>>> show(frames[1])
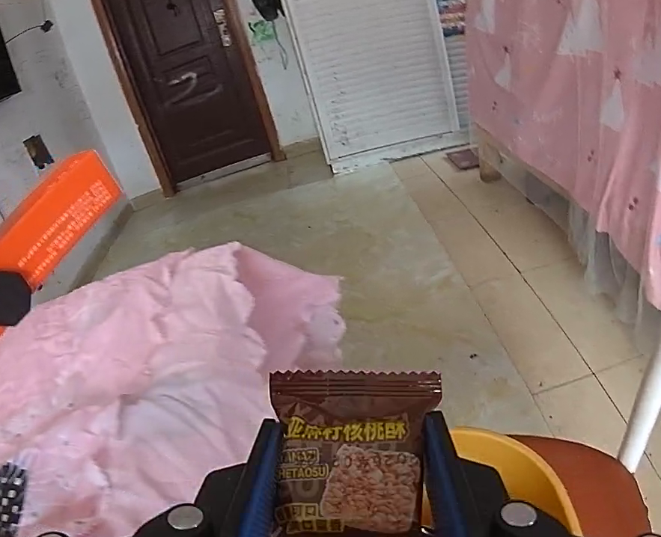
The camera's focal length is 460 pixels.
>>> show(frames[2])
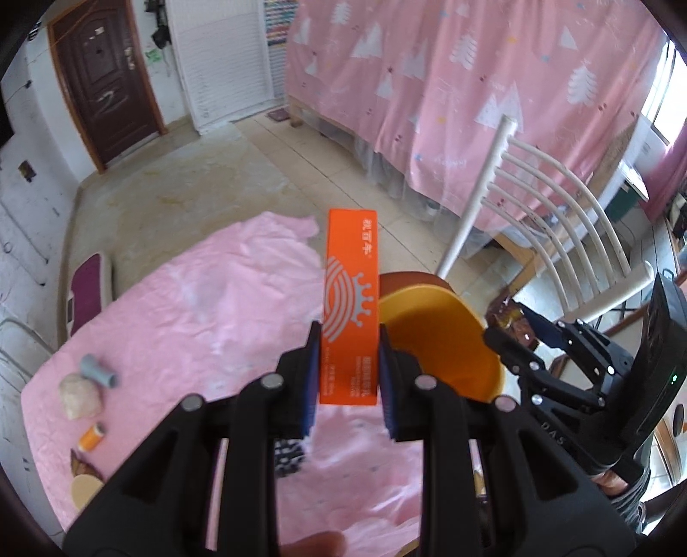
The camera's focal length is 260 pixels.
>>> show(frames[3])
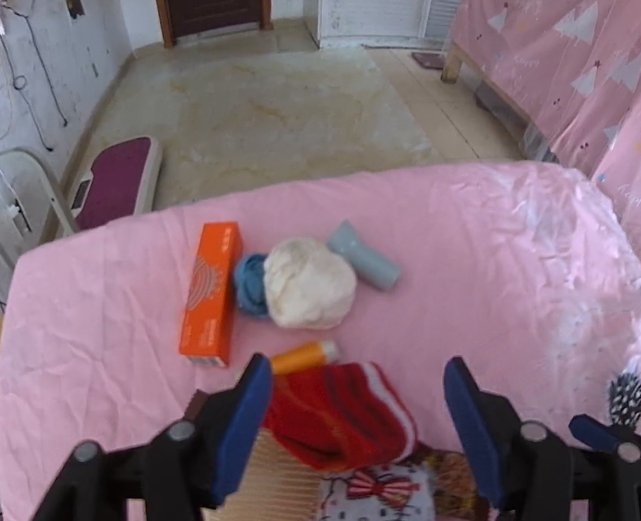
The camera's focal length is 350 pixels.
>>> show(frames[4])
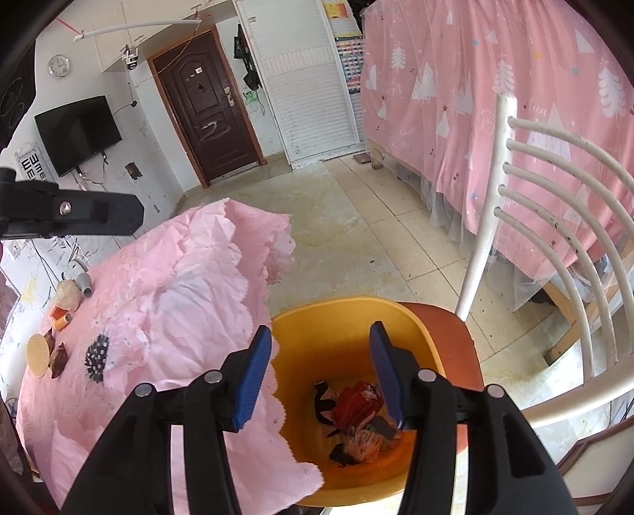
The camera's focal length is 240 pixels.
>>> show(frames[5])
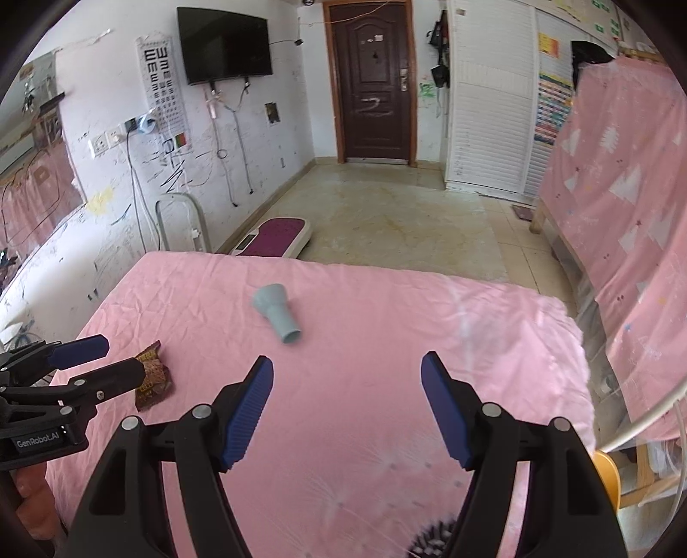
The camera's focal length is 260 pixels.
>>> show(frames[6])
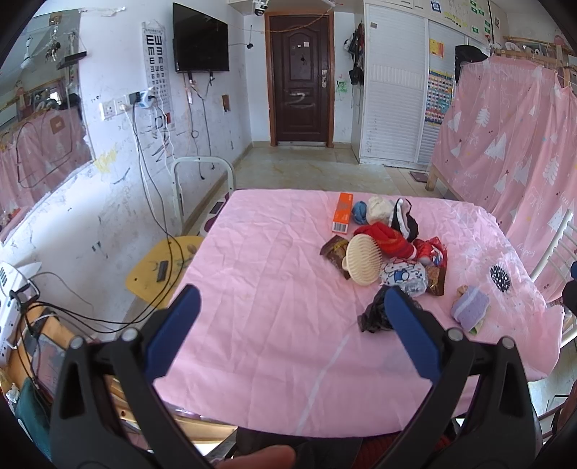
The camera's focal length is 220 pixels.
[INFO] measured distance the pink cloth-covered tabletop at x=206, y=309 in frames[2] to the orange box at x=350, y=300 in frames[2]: 0.189 m
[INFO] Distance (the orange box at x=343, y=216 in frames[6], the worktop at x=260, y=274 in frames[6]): 0.152 m
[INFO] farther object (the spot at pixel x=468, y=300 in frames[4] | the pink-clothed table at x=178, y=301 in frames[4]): the spot at pixel x=468, y=300 in frames[4]
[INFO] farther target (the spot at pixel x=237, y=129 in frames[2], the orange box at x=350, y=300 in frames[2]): the spot at pixel x=237, y=129 in frames[2]
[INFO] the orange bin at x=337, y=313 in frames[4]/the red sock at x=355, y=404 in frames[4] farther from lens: the red sock
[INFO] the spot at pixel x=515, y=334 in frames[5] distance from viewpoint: 0.184 m
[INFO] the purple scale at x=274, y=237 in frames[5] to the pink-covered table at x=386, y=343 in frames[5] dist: 1.428 m
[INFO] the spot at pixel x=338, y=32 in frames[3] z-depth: 2.049 m
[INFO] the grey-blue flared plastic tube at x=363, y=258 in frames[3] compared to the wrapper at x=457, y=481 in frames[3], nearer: the wrapper
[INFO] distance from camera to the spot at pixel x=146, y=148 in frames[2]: 1.868 m
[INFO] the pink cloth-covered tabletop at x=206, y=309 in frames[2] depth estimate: 0.234 m
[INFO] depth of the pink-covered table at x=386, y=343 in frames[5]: 0.198 m
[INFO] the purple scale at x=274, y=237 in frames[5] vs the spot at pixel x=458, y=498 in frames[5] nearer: the spot at pixel x=458, y=498 in frames[5]
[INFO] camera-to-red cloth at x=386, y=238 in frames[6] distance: 0.251 m
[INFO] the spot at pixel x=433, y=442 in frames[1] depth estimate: 0.099 m
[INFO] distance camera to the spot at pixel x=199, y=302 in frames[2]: 0.237 m
